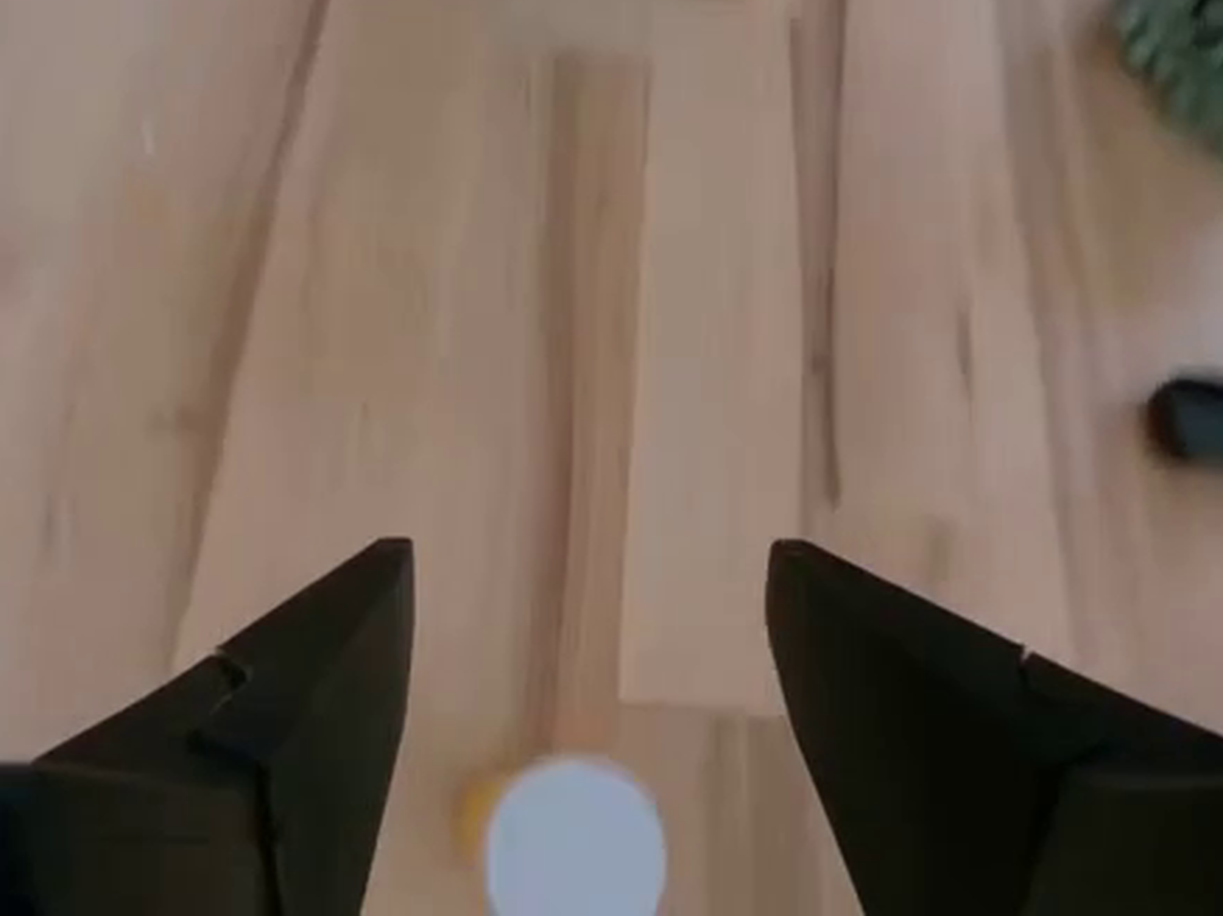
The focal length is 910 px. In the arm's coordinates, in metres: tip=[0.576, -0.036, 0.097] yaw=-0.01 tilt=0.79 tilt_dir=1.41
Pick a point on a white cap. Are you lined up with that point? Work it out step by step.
White cap: at (573, 833)
Where the gripper would land if lowered vertically: (506, 680)
Offset right in the image ≈ 0.002 m
Offset up in the image ≈ -0.029 m
Image right, in the arm's axes = (cos(yaw), sin(yaw)) = (cos(-0.01), sin(-0.01)) = (1.000, -0.010)
Image up, in the arm's axes = (-sin(yaw), cos(yaw)) = (0.010, 1.000)
Move = offset right × image right + offset up × image up = 0.002 × (1.000, -0.010) + (-0.029) × (0.010, 1.000) = (0.002, -0.029) m
Goal = tip + move = (0.576, -0.036) + (0.002, -0.029) = (0.578, -0.065) m
Distance to move = √(0.002² + (-0.029)²) = 0.029 m
Lined up (within 0.02 m)? 0.029 ≥ 0.02, so no
